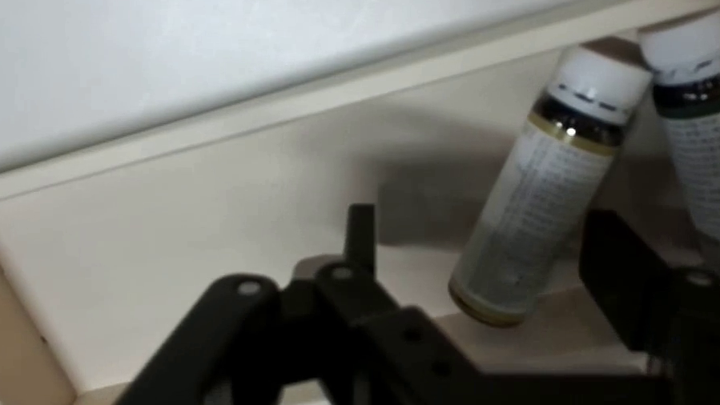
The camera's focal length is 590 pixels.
What is the distance between pixel <593, 350> and the bottle located at <545, 194>, measured point to point?
(A) 7.6 cm
(B) 5.4 cm
(B) 5.4 cm
From where this photo was taken, how far away is the bottle located at <545, 194>?
(A) 1.9 cm
(B) 7.5 cm
(C) 14.7 cm
(D) 3.8 cm
(C) 14.7 cm
pixel <621, 126> further from lens than pixel <614, 352>
(A) Yes
(B) No
(B) No
Depth estimate for pixel <46, 46>, please.
(A) 27.7 cm
(B) 16.9 cm
(B) 16.9 cm
How far from the camera would you say pixel <655, 101> is?
(A) 10.0 cm
(B) 14.2 cm
(B) 14.2 cm
